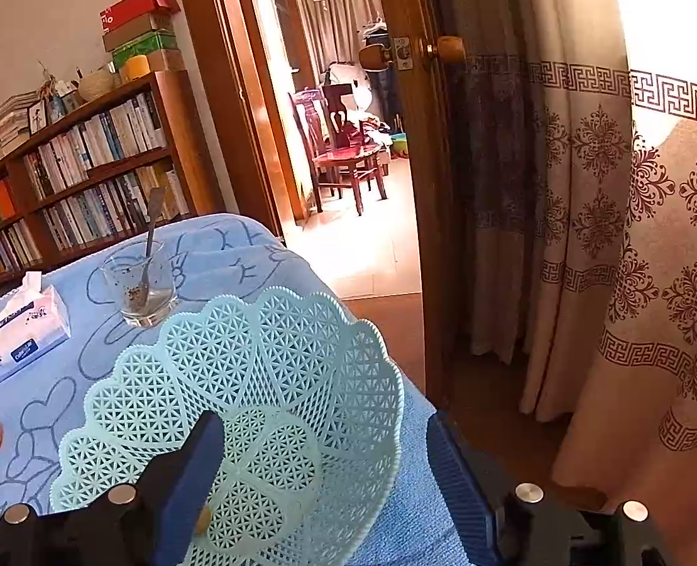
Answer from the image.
camera depth of the surface at <292, 15> = 368.4 cm
closest between the surface at <137, 29> and the surface at <31, 207> = The surface at <137, 29>
the surface at <376, 248> camera distance = 223.1 cm
camera-to-surface at <635, 318> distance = 46.6 cm
